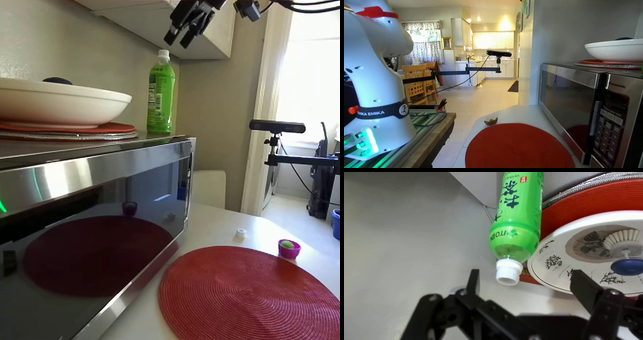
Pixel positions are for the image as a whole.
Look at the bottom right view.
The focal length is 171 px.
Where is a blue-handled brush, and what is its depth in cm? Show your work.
Location: (626, 265)
Endpoints: (623, 230), (623, 275)
Apparent size = 275 - 230 = 45 px
True size ≈ 9.0 cm
Depth = focal length × true size / apparent size = 171 × 9.0 / 45 = 34.2 cm
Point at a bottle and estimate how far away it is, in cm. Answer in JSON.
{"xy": [517, 214], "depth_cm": 22.5}
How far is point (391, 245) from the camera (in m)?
0.72
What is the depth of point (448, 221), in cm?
78.7
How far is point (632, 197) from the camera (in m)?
0.28
